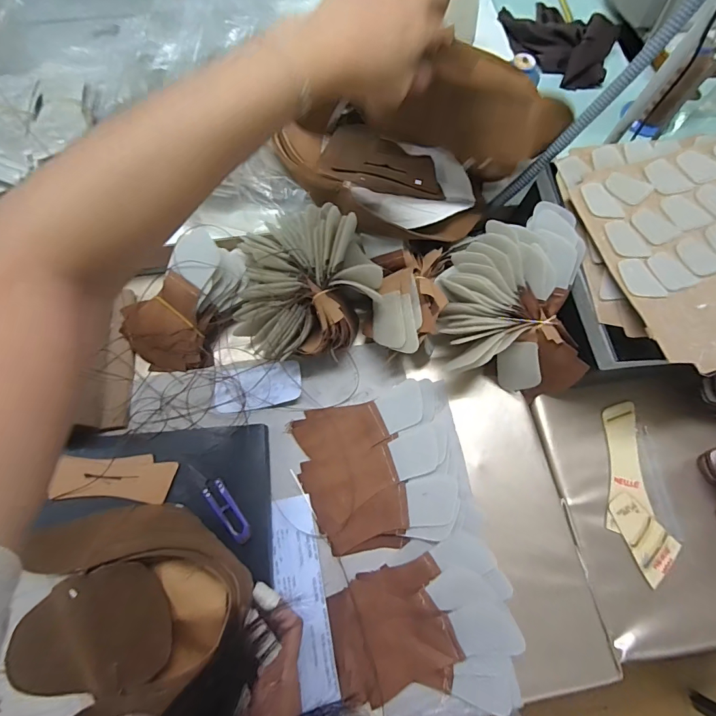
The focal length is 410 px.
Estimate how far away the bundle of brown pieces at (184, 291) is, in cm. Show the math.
Endpoints: (237, 253), (147, 363)
Actual size: about 16.3 cm
Size in pixels = sqrt((237 - 147)^2 + (363 - 253)^2) = 142 px
Depth = focal length * actual size / size in pixels = 410 * 16.3 / 142 = 47.1 cm
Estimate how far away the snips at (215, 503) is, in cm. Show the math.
Endpoints: (191, 465), (242, 544)
Actual size: about 9.8 cm
Size in pixels = sqrt((242 - 191)^2 + (544 - 465)^2) = 94 px
Depth = focal length * actual size / size in pixels = 410 * 9.8 / 94 = 42.7 cm
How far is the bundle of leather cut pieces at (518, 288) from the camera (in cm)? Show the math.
Endpoints: (539, 203), (539, 395)
Actual size: about 21.9 cm
Size in pixels = 395 - 203 = 192 px
Depth = focal length * actual size / size in pixels = 410 * 21.9 / 192 = 46.8 cm
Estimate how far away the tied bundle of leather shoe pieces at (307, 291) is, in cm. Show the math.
Endpoints: (310, 205), (309, 355)
Actual size: about 17.0 cm
Size in pixels = sqrt((310 - 309)^2 + (355 - 205)^2) = 150 px
Depth = focal length * actual size / size in pixels = 410 * 17.0 / 150 = 46.5 cm
